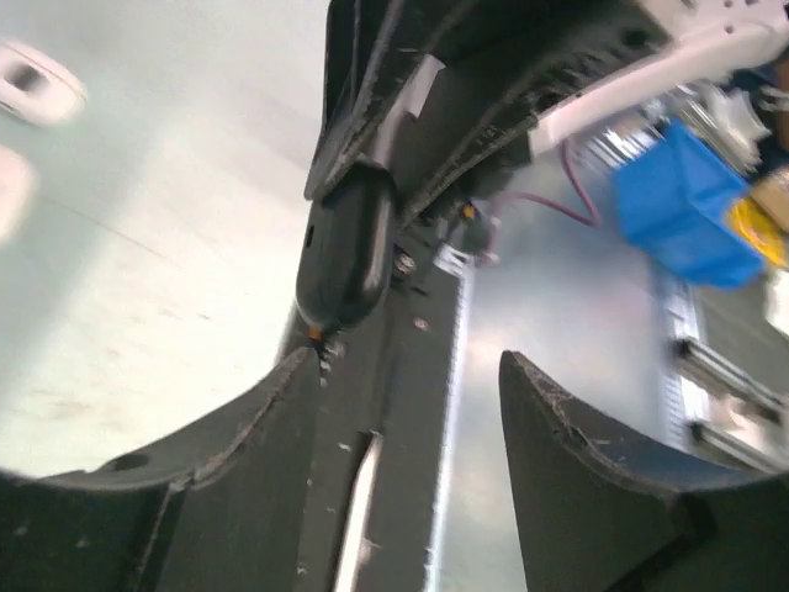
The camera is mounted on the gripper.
1. How far ahead of your fingertips is the white charging case at 22,80, counting only the way the gripper faces (inches)?
8.7 inches
2. What's the sideways correction so the jaws line up with the white charging case at 22,80 (inches)?
9.2 inches to the left
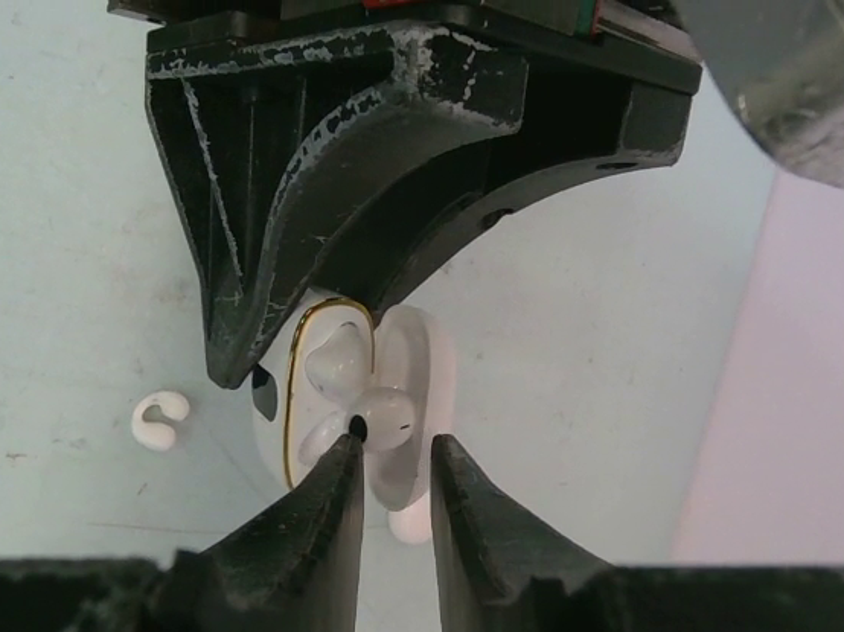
3. How far ahead of your fingertips is the white stemmed earbud at 156,433, counting only the way the gripper faces (inches)?
3.3 inches
4. What's the sideways correction so the jaws line up with the white stemmed earbud at 156,433 (inches)?
4.3 inches to the left
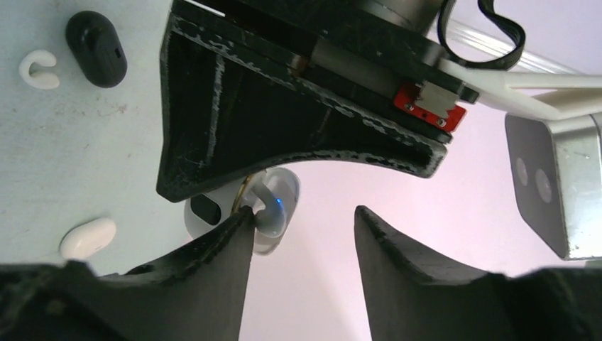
5. How far ahead of your fingertips is the white hook at 42,79, counting only the way the gripper faces (inches)?
4.4 inches
6. What's the sideways correction so the jaws line up with the white hook at 42,79 (inches)?
7.5 inches to the left
